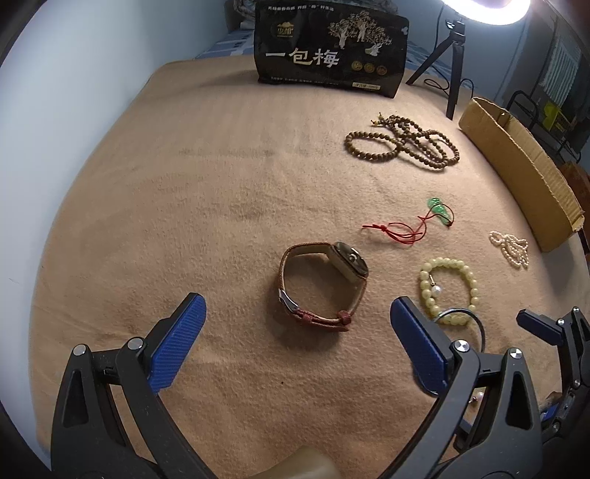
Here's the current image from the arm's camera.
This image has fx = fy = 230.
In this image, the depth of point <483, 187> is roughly 8.2 in.
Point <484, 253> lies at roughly 6.4 in from the camera.
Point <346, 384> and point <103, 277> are 8.2 in apart.
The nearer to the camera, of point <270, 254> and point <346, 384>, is point <346, 384>.
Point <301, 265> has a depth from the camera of 6.2 in.
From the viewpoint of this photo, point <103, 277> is 5.6 in away.
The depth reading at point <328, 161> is 8.3 in.
